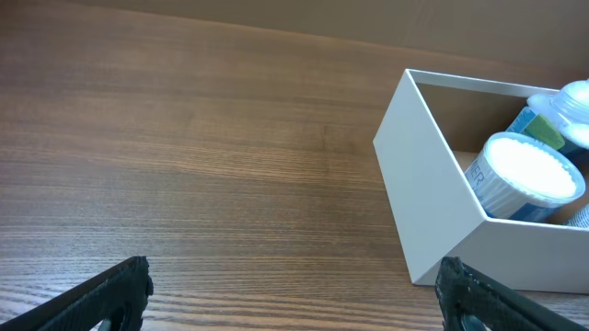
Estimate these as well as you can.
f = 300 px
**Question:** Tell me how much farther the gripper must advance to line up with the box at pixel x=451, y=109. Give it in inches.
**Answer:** 10.3 in forward.

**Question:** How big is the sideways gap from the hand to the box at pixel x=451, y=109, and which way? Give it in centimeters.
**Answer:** 17.8 cm right, more or less.

